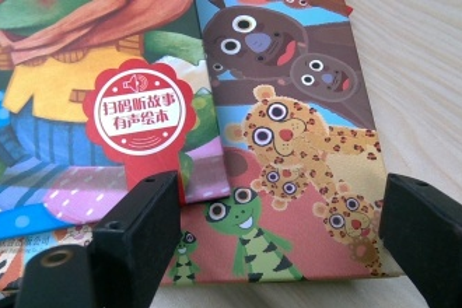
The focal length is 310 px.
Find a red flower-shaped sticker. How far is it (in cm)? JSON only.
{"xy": [140, 112], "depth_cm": 9.9}
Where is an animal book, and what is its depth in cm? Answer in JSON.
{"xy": [289, 230], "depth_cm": 10.6}
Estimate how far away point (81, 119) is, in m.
0.10
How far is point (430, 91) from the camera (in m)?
0.17
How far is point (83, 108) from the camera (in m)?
0.10
